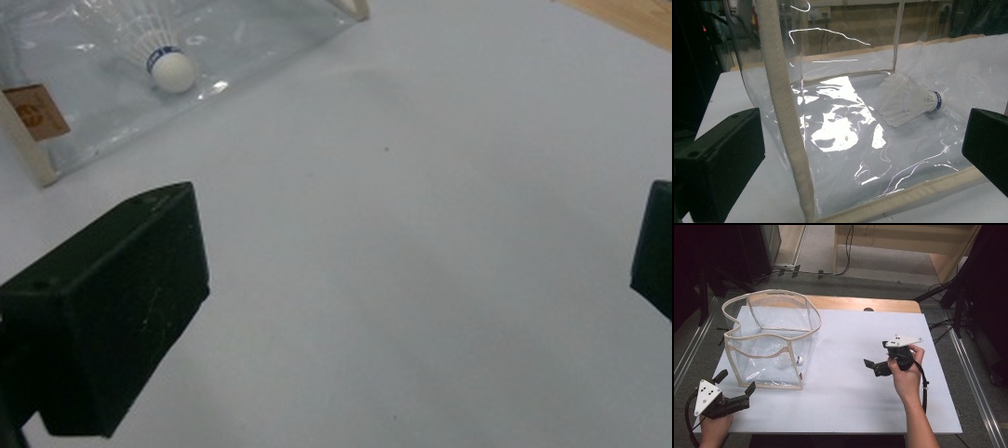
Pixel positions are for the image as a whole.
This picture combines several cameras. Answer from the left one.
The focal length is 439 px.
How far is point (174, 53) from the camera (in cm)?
28.9
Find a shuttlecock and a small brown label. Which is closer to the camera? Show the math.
Shuttlecock: pixel (149, 39), depth ≈ 31.8 cm
Small brown label: pixel (39, 114), depth ≈ 23.1 cm
Compare the depths: 23.1 < 31.8
Answer: small brown label
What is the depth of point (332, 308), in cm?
21.1
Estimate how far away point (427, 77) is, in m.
0.302
